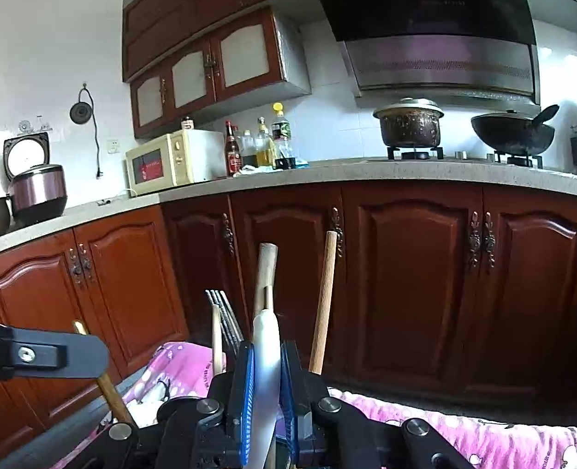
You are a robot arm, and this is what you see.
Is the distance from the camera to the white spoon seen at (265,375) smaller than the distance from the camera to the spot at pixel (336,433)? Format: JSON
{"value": false}
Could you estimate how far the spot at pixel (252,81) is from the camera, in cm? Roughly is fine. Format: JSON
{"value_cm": 114}
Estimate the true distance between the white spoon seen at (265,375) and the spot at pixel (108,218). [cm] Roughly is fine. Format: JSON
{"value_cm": 108}
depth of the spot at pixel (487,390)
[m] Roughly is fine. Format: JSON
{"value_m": 0.67}
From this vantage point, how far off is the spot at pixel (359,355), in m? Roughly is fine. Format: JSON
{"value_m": 0.88}
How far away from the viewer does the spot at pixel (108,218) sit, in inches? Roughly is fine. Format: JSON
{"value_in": 37}
